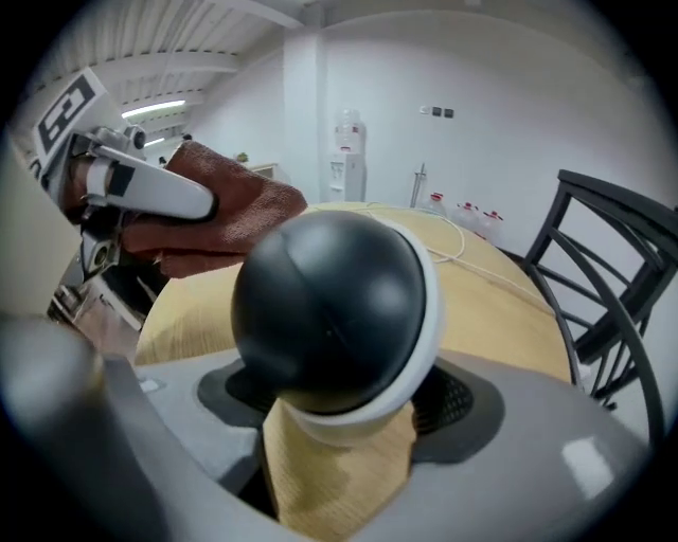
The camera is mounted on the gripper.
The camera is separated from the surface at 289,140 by 1651 millimeters.
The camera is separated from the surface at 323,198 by 1871 millimeters.
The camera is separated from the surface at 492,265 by 201 millimeters.
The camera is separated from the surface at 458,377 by 65 millimeters.
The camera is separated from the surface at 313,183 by 1846 millimeters.
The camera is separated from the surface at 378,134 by 1349 millimeters.
